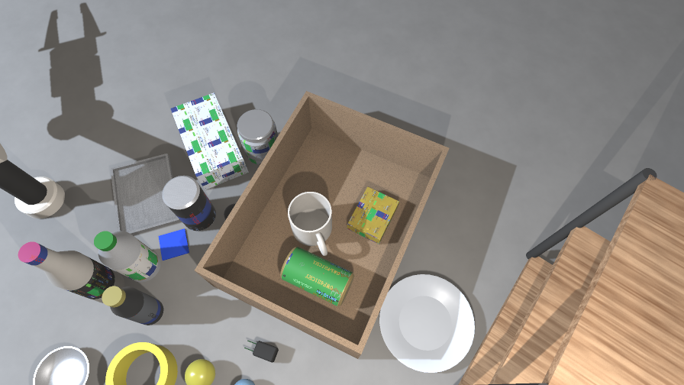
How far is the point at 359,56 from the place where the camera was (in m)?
1.053

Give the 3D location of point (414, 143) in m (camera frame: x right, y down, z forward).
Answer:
(0.138, -0.093, 0.835)

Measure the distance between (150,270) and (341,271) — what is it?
1.161 feet

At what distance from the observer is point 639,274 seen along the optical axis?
476 millimetres

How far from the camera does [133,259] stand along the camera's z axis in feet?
2.414

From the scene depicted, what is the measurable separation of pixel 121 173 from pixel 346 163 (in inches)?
18.57

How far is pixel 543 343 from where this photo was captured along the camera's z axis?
0.607 metres

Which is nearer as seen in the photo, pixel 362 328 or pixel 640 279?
pixel 640 279

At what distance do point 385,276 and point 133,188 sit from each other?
0.545 metres

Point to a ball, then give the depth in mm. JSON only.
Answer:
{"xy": [200, 373], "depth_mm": 714}

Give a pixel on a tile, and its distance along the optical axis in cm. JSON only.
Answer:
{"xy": [173, 244], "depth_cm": 85.1}

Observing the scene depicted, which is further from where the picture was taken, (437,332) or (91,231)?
(91,231)

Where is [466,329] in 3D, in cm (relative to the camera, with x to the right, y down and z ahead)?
(22.2, 24.5, 78.0)

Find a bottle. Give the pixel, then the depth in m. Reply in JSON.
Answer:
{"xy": [72, 270], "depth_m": 0.672}

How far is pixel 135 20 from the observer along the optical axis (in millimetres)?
1092

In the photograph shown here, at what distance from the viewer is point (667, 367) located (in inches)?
17.23

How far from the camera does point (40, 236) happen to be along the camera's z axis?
85.8 cm

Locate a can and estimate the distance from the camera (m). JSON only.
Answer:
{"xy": [188, 202], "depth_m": 0.759}

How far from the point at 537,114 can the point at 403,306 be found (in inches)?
21.26

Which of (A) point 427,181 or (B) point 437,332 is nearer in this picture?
(B) point 437,332

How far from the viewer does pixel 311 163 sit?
3.045 feet
